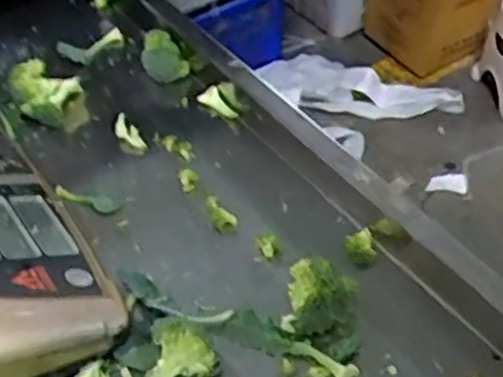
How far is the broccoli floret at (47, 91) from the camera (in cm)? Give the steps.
Edges: (9, 76), (88, 114)
True span: about 7.9 cm
Span in pixels = sqrt((88 - 9)^2 + (114 - 76)^2) = 88 px
Focal length: about 770 px
Distance from the camera = focal length * true span / span in pixels = 770 * 7.9 / 88 = 69.1 cm
